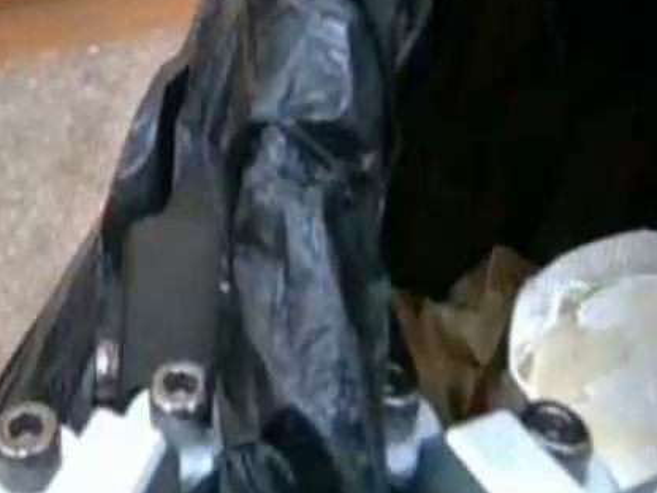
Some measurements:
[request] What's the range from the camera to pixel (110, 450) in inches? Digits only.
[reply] 3.4
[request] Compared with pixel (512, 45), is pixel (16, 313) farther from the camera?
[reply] Yes.
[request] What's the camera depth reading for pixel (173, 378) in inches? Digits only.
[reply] 3.8
